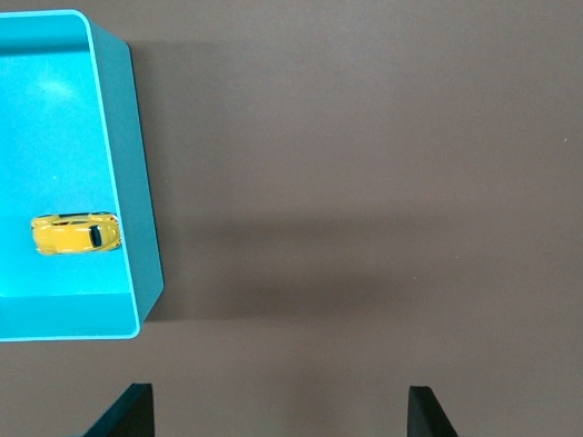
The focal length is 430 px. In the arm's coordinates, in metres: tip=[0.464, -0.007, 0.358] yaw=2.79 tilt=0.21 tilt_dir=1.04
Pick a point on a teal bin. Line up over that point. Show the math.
Teal bin: pixel (139, 182)
Where the gripper would land: (313, 193)
Offset right in the image ≈ -0.193 m
Offset up in the image ≈ 0.021 m
Image right, in the arm's axes = (cos(yaw), sin(yaw)) = (cos(2.79), sin(2.79)) = (-0.939, 0.344)
Image up, in the arm's axes = (-sin(yaw), cos(yaw)) = (-0.344, -0.939)
Move = offset right × image right + offset up × image up = -0.193 × (-0.939, 0.344) + 0.021 × (-0.344, -0.939) = (0.174, -0.086) m
Goal = tip + move = (0.464, -0.007) + (0.174, -0.086) = (0.638, -0.093) m
Distance to move = √(0.174² + (-0.086)²) = 0.194 m
Lined up already (within 0.02 m)? 0.194 ≥ 0.02, so no
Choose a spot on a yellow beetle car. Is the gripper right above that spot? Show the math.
Yellow beetle car: pixel (76, 234)
Where the gripper would land: (313, 193)
Offset right in the image ≈ -0.270 m
Offset up in the image ≈ -0.035 m
Image right, in the arm's axes = (cos(yaw), sin(yaw)) = (cos(2.79), sin(2.79)) = (-0.939, 0.344)
Image up, in the arm's axes = (-sin(yaw), cos(yaw)) = (-0.344, -0.939)
Move = offset right × image right + offset up × image up = -0.270 × (-0.939, 0.344) + (-0.035) × (-0.344, -0.939) = (0.266, -0.060) m
Goal = tip + move = (0.464, -0.007) + (0.266, -0.060) = (0.730, -0.067) m
Distance to move = √(0.266² + (-0.060)²) = 0.273 m
Lined up (within 0.02 m)? 0.273 ≥ 0.02, so no
